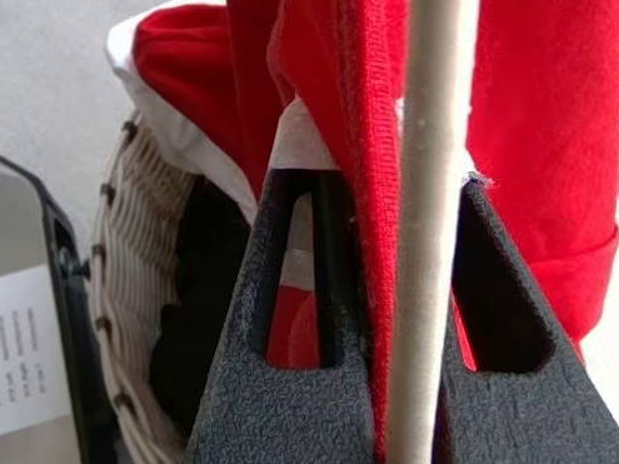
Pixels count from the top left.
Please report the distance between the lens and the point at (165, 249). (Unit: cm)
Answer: 50.7
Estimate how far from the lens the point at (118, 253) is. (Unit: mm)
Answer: 452
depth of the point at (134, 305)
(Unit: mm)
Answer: 463
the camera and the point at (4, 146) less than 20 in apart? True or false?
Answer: False.
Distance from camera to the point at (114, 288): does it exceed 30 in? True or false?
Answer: False.
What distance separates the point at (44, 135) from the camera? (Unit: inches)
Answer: 33.1
